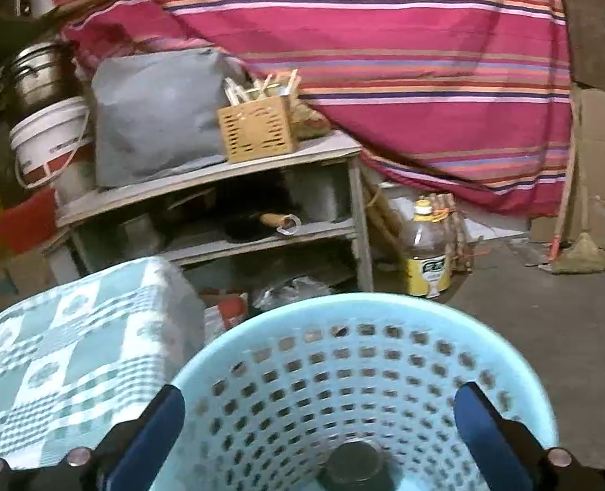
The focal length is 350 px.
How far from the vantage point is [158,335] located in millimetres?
322

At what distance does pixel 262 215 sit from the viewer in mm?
758

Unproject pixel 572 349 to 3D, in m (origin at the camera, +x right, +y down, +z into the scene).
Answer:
(0.761, 0.270, 0.720)

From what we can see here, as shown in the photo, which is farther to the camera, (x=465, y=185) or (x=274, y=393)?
(x=465, y=185)

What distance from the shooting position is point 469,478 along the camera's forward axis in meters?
0.213

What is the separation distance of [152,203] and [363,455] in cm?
83.6

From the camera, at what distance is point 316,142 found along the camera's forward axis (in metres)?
0.822

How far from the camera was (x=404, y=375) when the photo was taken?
28.2 cm

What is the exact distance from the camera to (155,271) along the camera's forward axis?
45.8cm

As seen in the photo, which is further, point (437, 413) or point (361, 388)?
point (361, 388)

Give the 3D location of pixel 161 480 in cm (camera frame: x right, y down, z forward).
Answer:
(-8.2, 12.8, 14.9)

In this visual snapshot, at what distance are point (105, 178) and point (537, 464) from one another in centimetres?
112.1

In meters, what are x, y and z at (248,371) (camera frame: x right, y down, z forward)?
(-0.045, 0.102, 0.267)

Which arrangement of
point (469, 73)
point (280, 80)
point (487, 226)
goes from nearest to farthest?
point (280, 80)
point (469, 73)
point (487, 226)

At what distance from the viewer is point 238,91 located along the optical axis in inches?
28.13

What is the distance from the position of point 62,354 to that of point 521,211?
1.480 metres

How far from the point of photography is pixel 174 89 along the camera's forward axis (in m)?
0.722

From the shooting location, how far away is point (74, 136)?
2.860ft

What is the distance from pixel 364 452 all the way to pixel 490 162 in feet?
3.642

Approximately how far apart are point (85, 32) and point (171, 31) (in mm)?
371

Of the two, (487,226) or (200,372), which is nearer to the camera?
(200,372)

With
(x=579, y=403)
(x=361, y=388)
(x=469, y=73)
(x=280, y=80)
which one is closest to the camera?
(x=361, y=388)

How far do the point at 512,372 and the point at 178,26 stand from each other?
120.3 cm
